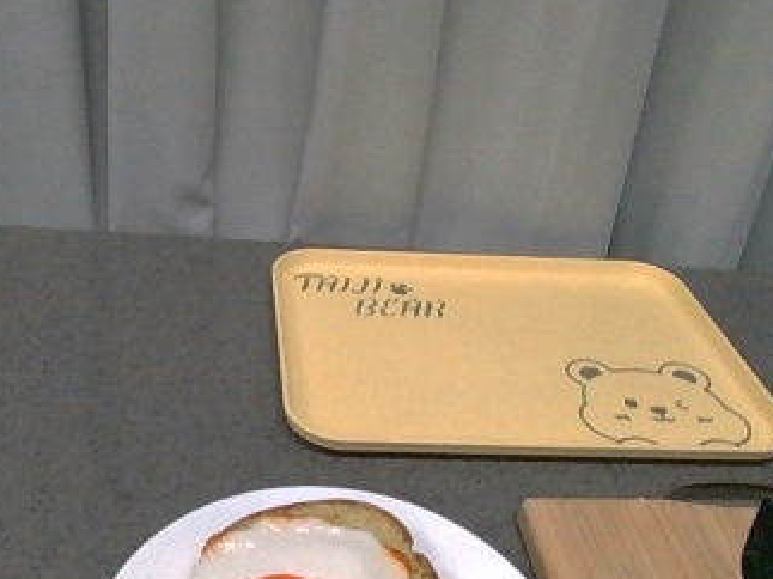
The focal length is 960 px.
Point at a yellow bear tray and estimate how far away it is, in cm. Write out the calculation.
Pixel: (408, 350)
Opposite edges: (278, 348), (745, 361)
Apparent span = sqrt((745 - 278)**2 + (361 - 348)**2) = 467 px
Actual span ~ 31.6 cm
Distance from the camera = focal length * actual span / apparent span = 960 * 31.6 / 467 = 65.0 cm
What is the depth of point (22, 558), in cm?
46.0
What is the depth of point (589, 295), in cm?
71.9
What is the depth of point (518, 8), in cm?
66.1
